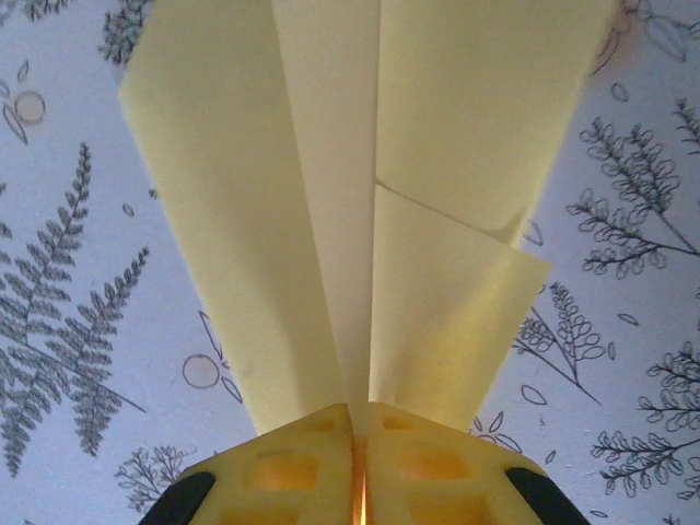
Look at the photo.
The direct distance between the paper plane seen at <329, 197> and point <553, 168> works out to fifty-one millimetres.
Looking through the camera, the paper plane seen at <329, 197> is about ninety-seven millimetres away.
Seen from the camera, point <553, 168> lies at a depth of ninety-five millimetres.
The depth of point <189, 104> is ninety-eight millimetres.
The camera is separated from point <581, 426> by ninety-five millimetres.
